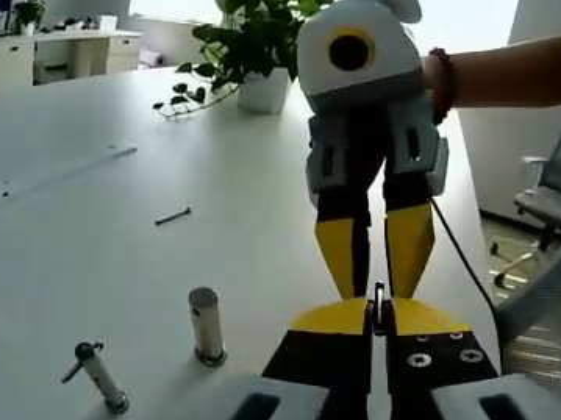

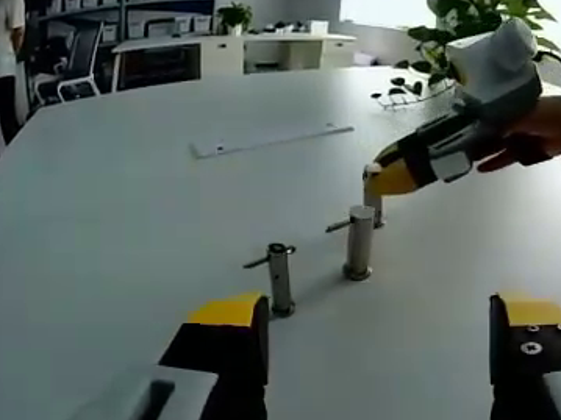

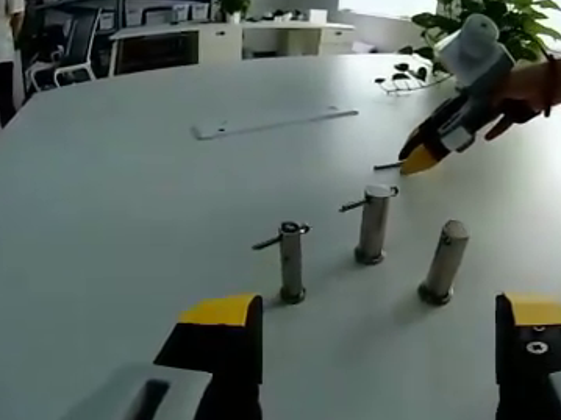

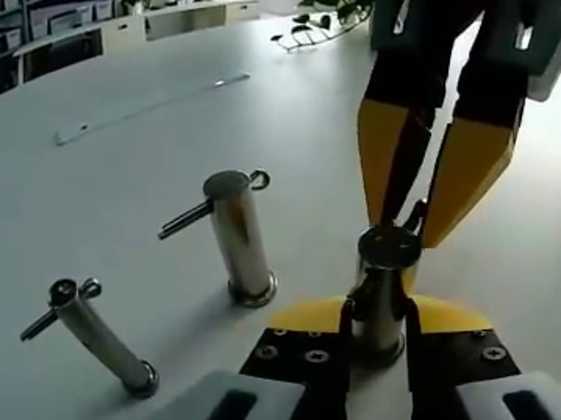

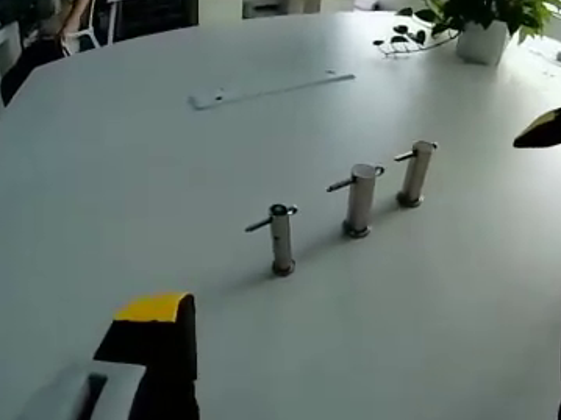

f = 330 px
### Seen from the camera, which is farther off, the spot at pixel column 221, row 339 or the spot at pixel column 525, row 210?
The spot at pixel column 525, row 210 is deeper.

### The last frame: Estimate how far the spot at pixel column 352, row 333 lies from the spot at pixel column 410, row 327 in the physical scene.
About 4.2cm.

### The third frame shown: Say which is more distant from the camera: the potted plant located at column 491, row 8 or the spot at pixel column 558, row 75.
That's the potted plant located at column 491, row 8.

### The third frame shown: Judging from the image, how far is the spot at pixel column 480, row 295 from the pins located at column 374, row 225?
Looks like 10.4cm.

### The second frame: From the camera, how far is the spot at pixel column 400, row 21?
The depth is 296.0cm.

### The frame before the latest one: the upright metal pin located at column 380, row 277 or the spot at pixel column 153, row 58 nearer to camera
The upright metal pin located at column 380, row 277, it seems.

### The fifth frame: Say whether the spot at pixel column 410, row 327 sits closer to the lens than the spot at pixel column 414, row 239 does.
yes

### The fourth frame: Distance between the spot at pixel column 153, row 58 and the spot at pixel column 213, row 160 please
Approximately 51.4cm.

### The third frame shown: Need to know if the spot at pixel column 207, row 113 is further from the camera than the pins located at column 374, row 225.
yes

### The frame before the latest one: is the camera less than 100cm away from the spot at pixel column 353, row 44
yes

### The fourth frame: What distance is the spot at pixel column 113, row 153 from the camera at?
It's roughly 29.6cm from the lens.

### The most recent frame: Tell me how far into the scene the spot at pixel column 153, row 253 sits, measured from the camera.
Estimated at 27.7cm.

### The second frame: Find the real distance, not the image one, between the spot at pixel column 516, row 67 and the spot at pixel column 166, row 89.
Around 91.7cm, point to point.

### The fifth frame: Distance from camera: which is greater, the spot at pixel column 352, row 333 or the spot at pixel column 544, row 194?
I'd go with the spot at pixel column 544, row 194.

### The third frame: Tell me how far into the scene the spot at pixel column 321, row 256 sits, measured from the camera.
I'd say 27.4cm.

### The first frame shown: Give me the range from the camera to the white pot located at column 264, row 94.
About 81.2cm from the camera.

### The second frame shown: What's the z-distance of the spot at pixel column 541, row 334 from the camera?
6.8cm or so.

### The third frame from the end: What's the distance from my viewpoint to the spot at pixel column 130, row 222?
I'd say 31.0cm.

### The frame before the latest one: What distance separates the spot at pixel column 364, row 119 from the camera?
I'd estimate 11.5cm.

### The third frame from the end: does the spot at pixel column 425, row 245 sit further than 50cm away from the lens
no

